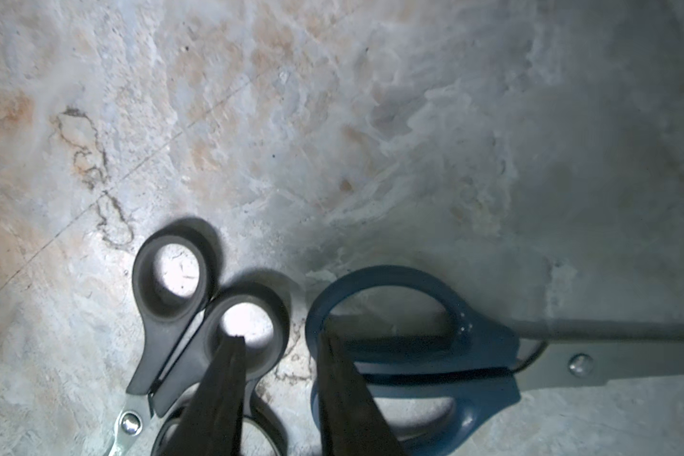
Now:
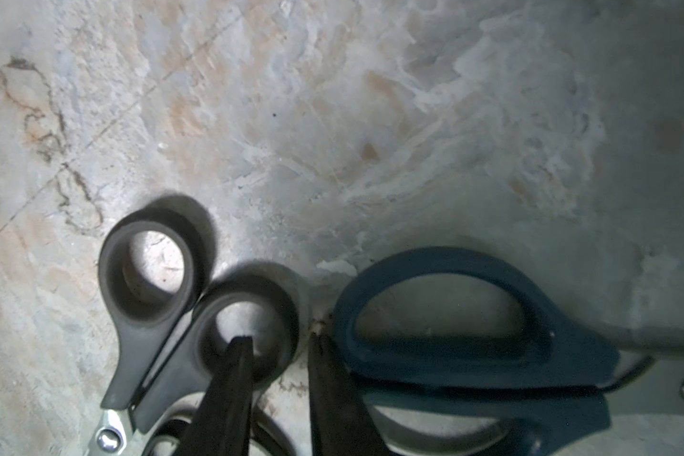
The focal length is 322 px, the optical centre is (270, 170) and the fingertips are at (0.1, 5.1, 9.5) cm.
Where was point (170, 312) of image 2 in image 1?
[187, 311]
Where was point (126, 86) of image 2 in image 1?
[158, 131]
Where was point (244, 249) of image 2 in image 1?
[248, 260]
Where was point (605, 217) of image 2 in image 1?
[522, 237]
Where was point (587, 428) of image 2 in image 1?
[505, 402]
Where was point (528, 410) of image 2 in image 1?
[460, 390]
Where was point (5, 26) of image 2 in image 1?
[63, 83]
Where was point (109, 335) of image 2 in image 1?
[134, 334]
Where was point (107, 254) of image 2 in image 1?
[139, 262]
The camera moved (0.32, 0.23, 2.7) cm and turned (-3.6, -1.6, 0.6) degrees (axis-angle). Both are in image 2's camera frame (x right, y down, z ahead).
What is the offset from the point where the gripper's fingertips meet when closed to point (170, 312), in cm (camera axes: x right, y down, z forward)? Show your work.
In image 1: (187, 311)
Lens distortion: small
Corrected for the turn = (187, 311) rotated by (3.6, 1.6, -0.6) degrees = (200, 287)
Disparity in x = 200 - 170 = 30 px
Pixels from centre = 200 - 270 = -70 px
Depth = (focal length * move right - pixels from centre * move ahead) / disparity = (322 * 0.32 - (-70) * 2.7) / 30 = (103.04 - (-189)) / 30 = 292.04 / 30 = 9.7 cm
Right of the camera: about -3.1 cm
Down from the camera: about 4.0 cm
Offset = (right, down, depth) - fingertips = (-3.1, 4.0, 9.7) - (0.1, 5.1, 9.5) = (-3.2, -1.1, 0.2) cm
Between the fingers? maybe
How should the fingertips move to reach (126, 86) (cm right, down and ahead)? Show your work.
In image 1: (158, 131)
Lens distortion: small
Corrected for the turn = (158, 131) rotated by (3.6, 1.6, -0.6) degrees = (166, 112)
Disparity in x = 166 - 126 = 40 px
Pixels from centre = 166 - 270 = -104 px
Depth = (focal length * move right - pixels from centre * move ahead) / disparity = (322 * 0.32 - (-104) * 2.7) / 40 = (103.04 - (-280.8)) / 40 = 383.84 / 40 = 9.6 cm
Right of the camera: about -4.3 cm
Down from the camera: about -2.3 cm
Offset = (right, down, depth) - fingertips = (-4.3, -2.3, 9.6) - (0.1, 5.1, 9.5) = (-4.4, -7.4, 0.1) cm
Between the fingers? no
